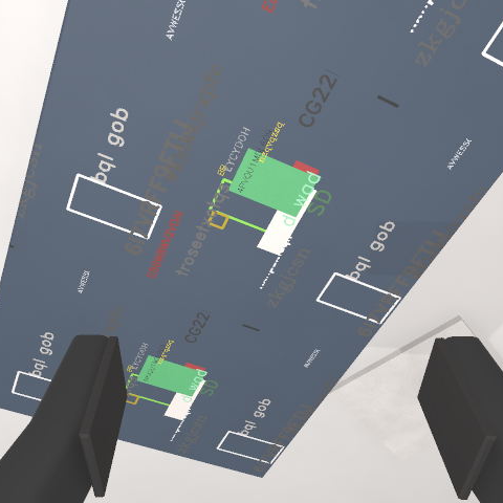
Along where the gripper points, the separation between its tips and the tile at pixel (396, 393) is 14.0 centimeters.
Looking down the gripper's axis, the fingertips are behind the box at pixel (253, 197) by 5.3 centimeters.
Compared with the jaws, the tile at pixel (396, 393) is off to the right.
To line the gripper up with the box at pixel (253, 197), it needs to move 0.3 centimeters to the left.
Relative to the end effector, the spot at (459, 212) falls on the right.
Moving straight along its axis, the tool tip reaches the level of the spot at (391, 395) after 14.0 centimeters.
